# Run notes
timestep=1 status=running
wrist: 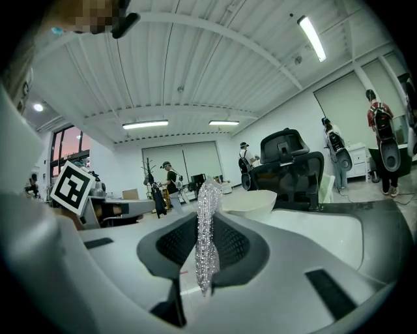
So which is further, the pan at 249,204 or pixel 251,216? pan at 249,204
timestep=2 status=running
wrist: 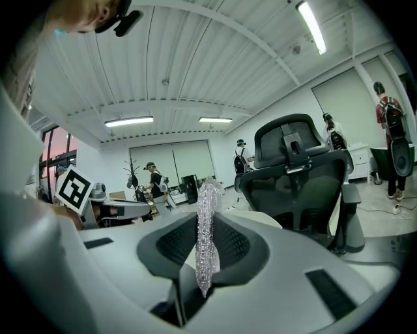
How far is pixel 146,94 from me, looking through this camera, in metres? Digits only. 1.64
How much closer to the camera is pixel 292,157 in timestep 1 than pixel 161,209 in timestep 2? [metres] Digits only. 1.56
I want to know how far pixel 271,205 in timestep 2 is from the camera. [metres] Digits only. 0.42
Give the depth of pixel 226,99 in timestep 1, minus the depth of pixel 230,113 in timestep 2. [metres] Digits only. -0.94
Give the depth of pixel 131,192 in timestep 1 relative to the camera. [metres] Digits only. 3.10
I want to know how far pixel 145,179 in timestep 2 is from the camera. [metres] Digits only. 3.37
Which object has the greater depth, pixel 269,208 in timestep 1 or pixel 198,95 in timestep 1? pixel 198,95 in timestep 1
